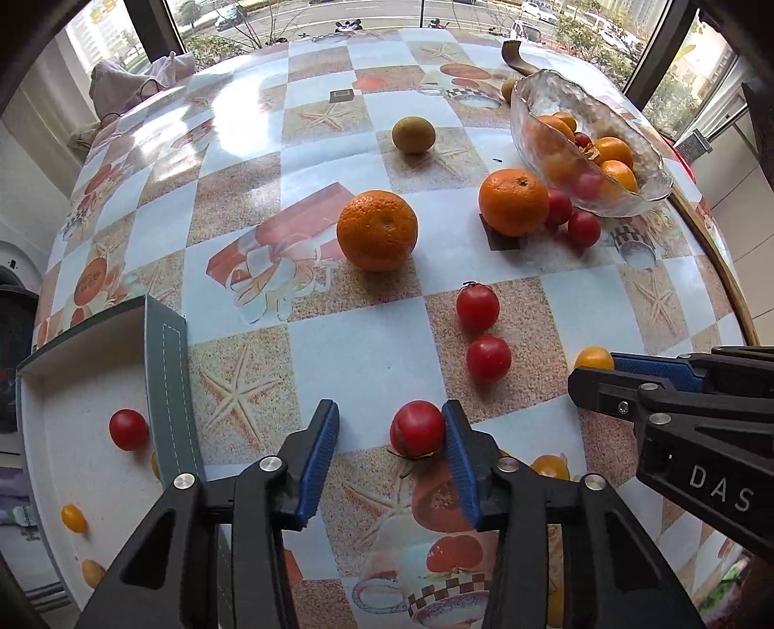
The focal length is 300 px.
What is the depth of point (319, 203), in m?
0.159
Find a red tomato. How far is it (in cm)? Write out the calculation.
Location: (417, 428)
Edges: (414, 400), (419, 458)
Apparent size = √((419 - 414)² + (458 - 400)²) = 58 px
Real size ≈ 2.3 cm
Distance = focal length · real size / apparent size = 300 · 2.3 / 58 = 11.9 cm
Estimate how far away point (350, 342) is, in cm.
13.8
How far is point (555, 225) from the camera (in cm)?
15.7
